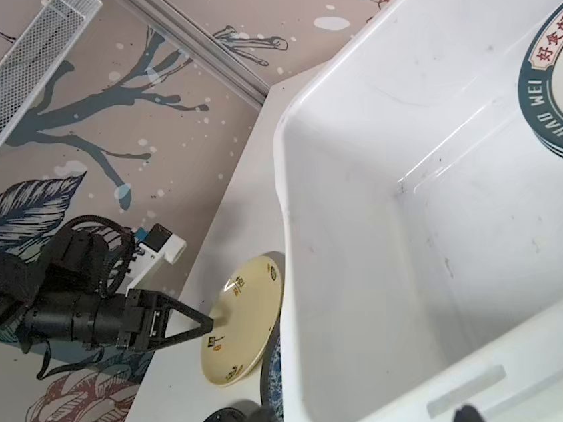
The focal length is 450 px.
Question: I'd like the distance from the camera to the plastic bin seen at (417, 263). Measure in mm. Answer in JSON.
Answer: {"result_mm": 410}

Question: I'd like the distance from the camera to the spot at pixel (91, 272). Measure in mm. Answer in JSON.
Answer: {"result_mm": 617}

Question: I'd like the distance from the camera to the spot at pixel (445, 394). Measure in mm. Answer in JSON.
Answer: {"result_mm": 188}

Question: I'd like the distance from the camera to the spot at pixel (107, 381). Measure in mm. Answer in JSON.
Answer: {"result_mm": 804}

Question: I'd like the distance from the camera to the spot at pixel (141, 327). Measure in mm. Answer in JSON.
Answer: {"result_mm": 580}

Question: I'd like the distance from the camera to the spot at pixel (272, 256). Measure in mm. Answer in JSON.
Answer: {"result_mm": 629}

